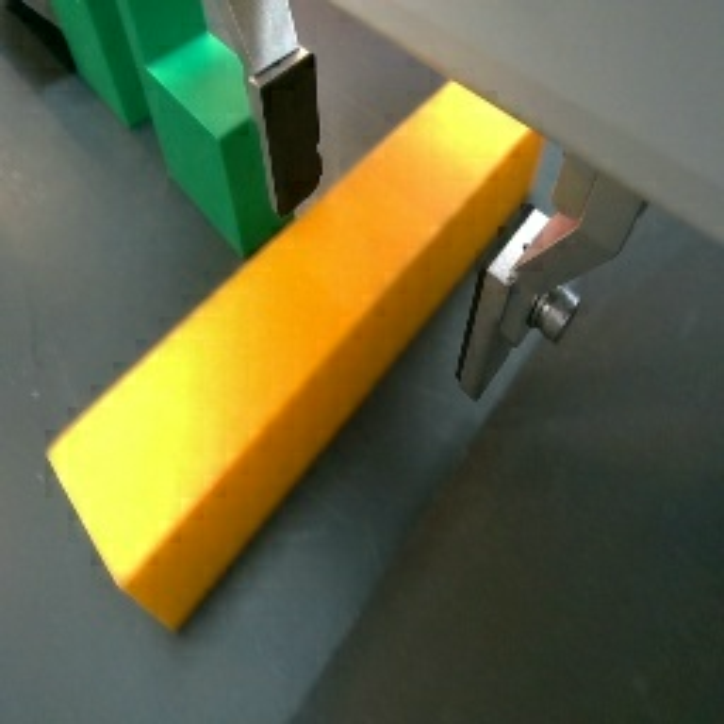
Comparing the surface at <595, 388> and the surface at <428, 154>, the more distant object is the surface at <428, 154>.
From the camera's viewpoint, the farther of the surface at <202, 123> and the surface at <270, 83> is the surface at <202, 123>.
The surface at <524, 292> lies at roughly 4 inches from the camera.
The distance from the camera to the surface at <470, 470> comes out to 5 inches.
